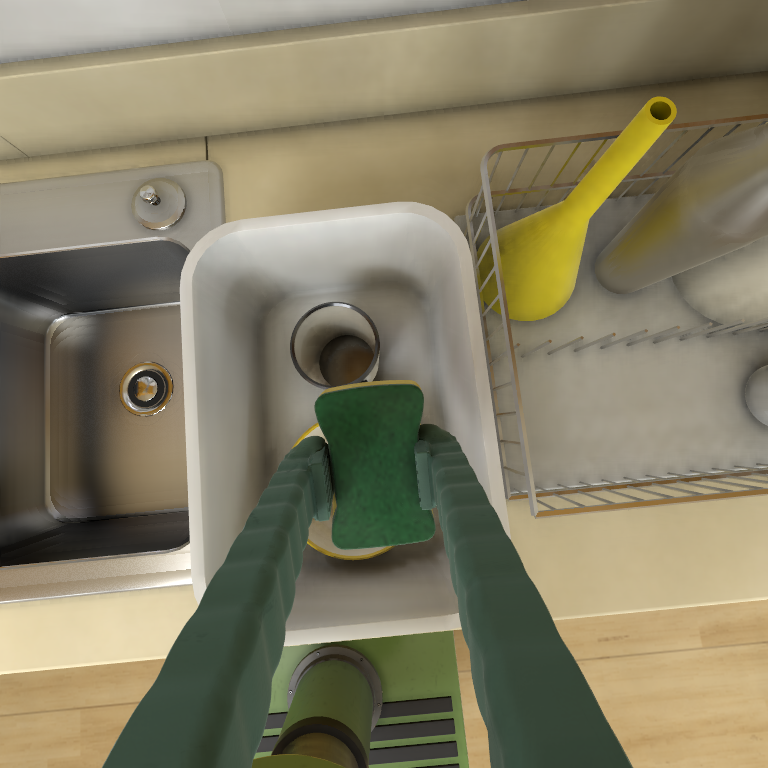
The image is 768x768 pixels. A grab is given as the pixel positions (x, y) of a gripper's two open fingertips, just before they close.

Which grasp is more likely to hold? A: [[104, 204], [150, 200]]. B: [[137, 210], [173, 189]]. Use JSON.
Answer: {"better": "B", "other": "finger_hits_object"}

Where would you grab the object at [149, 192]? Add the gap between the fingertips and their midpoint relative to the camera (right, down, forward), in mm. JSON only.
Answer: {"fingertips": [[143, 212], [167, 188]], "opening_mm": 41, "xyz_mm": [-278, -223, 446]}

